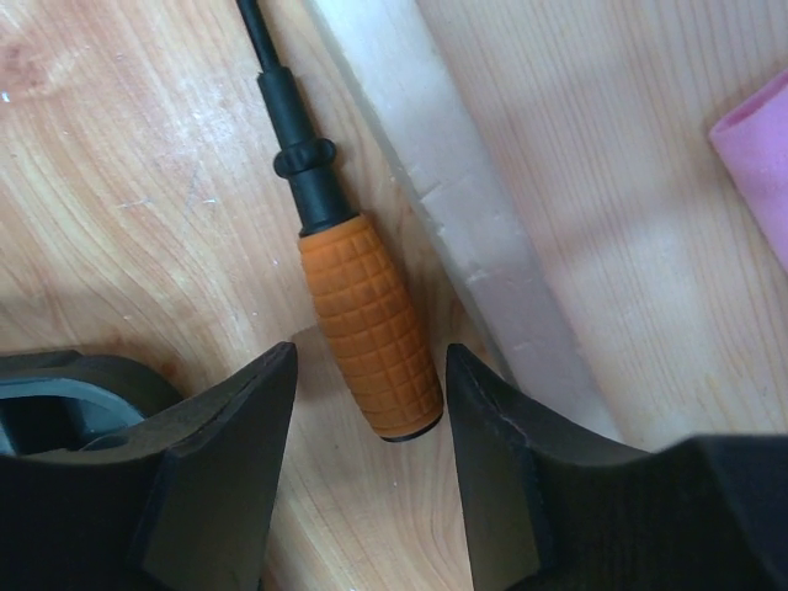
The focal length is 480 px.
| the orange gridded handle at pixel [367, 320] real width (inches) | 1.0 |
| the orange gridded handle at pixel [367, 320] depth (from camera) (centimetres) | 12.5 |
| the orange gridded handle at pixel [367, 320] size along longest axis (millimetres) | 60 |
